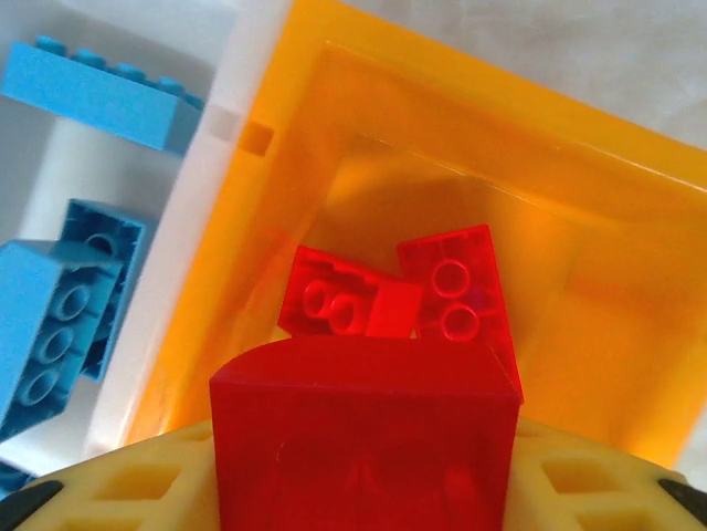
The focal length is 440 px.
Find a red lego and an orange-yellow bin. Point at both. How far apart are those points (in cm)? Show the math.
Red lego: pixel (345, 434), depth: about 6.9 cm
Orange-yellow bin: pixel (383, 138), depth: about 16.4 cm
Gap across the image: about 7.7 cm
Depth gap = 16.4 - 6.9 = 9.5 cm
Distance = sqrt(gap across the image^2 + depth gap^2) = sqrt(7.7^2 + 9.5^2) = 12.2 cm
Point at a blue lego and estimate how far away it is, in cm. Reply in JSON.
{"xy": [57, 284], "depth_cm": 13.3}
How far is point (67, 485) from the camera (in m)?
0.062
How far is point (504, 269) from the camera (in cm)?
17.0
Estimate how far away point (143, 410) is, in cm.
10.7
